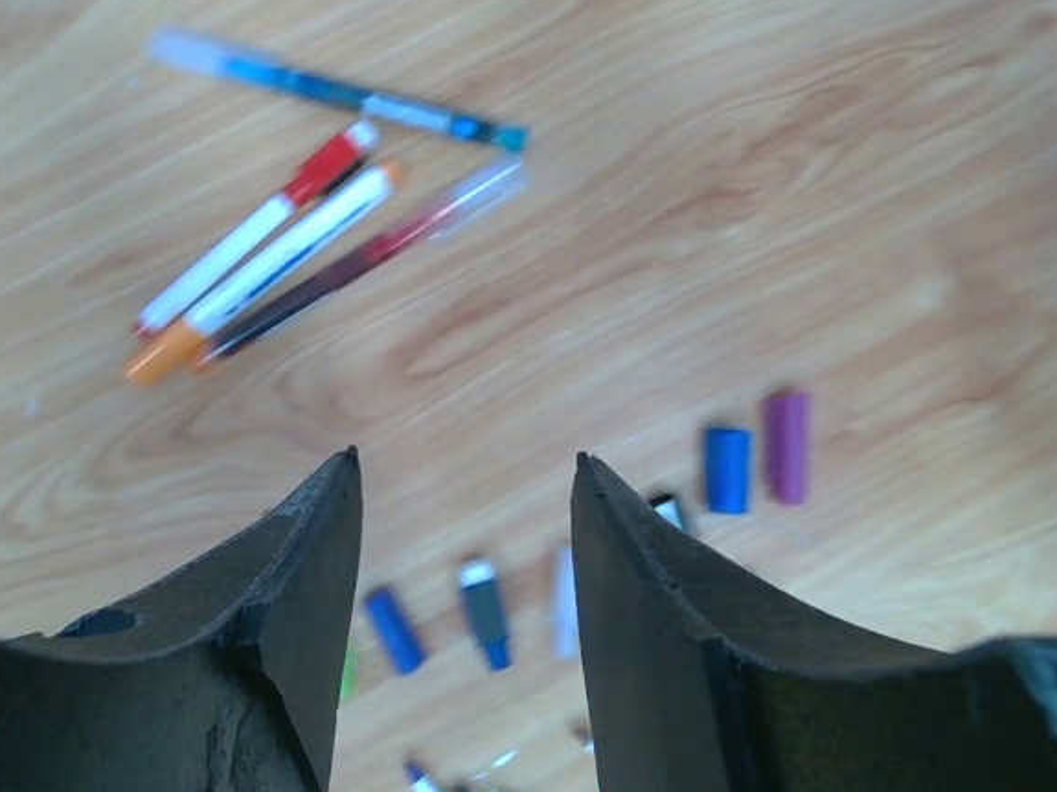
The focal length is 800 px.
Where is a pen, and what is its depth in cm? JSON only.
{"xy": [188, 50], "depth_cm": 29.1}
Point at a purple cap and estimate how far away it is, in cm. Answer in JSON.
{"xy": [789, 407], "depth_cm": 29.2}
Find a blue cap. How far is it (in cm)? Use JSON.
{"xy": [394, 629], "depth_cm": 28.7}
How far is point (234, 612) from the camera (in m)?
0.08
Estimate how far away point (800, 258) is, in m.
0.30
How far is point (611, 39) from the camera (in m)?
0.30
